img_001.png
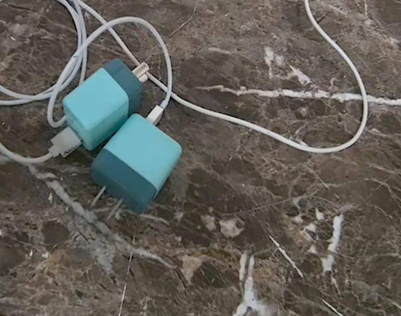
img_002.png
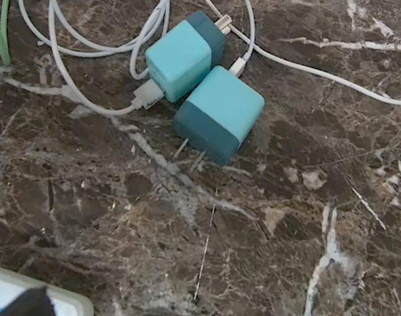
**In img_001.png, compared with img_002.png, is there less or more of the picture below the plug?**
less

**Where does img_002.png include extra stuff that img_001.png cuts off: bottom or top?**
bottom

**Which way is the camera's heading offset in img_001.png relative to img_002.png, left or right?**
right

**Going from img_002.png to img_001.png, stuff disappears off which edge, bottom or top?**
bottom

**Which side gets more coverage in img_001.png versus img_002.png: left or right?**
right

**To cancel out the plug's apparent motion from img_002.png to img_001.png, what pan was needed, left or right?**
left

